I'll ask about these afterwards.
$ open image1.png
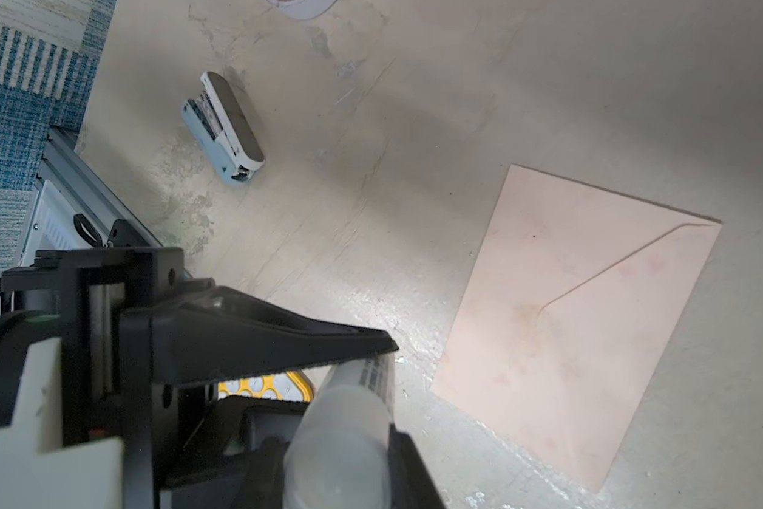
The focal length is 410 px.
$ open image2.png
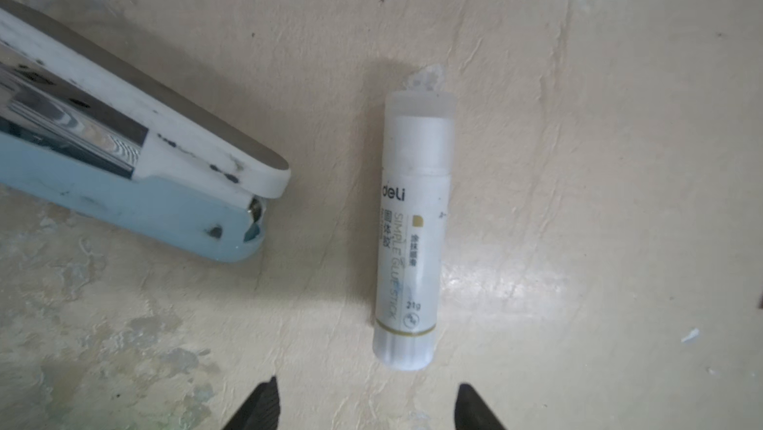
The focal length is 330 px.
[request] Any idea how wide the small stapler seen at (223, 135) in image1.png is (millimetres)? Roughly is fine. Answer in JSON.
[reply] {"value_mm": 49}
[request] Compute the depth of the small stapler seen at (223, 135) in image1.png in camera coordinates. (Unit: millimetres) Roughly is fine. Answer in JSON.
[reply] {"value_mm": 373}
